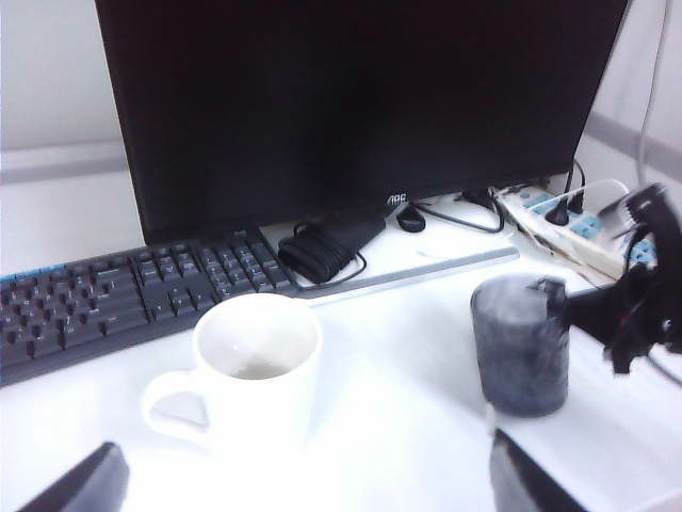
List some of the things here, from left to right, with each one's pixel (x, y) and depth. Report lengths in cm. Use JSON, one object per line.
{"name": "black keyboard", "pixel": [52, 318], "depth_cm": 45.0}
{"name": "black computer monitor", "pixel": [232, 114], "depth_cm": 41.2}
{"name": "white mug", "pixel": [256, 356], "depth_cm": 38.1}
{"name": "black power adapter", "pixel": [315, 252], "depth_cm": 55.3}
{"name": "black computer mouse", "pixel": [410, 220], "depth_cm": 66.5}
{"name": "black power plug", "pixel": [558, 214], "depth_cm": 75.4}
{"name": "black power plug", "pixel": [575, 203], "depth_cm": 77.9}
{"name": "white power strip", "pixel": [584, 239], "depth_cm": 72.8}

